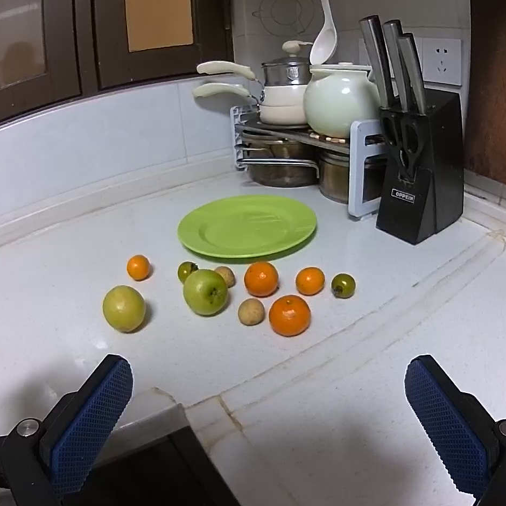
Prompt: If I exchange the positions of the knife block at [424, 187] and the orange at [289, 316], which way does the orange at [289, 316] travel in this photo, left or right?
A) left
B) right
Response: B)

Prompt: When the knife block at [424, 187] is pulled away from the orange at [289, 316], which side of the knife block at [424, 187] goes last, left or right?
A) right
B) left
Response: B)

